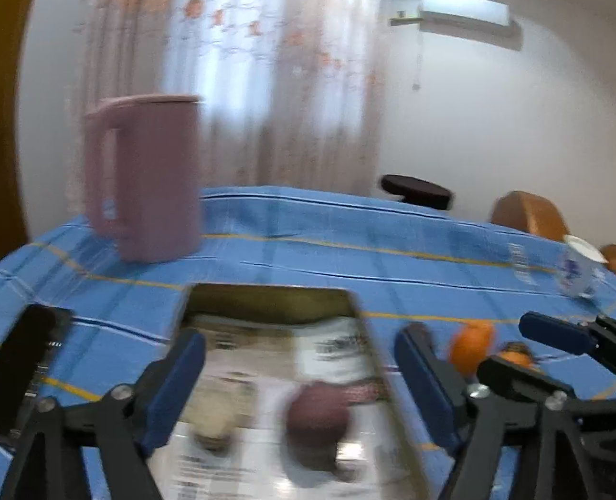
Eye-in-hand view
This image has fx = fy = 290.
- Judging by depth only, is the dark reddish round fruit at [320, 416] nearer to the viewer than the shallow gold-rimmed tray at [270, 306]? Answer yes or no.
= yes
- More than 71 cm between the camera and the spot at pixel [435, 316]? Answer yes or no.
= no
